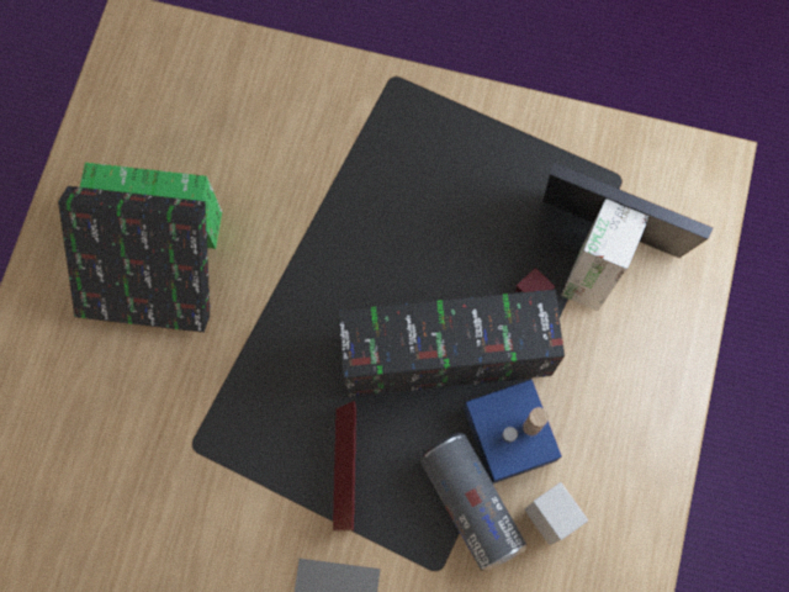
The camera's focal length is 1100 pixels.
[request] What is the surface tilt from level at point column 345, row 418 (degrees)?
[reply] 65
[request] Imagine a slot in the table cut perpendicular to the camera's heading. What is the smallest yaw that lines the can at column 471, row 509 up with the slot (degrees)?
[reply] 61
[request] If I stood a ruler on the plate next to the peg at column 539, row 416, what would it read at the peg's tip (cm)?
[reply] 6
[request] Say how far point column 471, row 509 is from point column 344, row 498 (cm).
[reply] 13
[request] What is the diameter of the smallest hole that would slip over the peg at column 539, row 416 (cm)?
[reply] 2
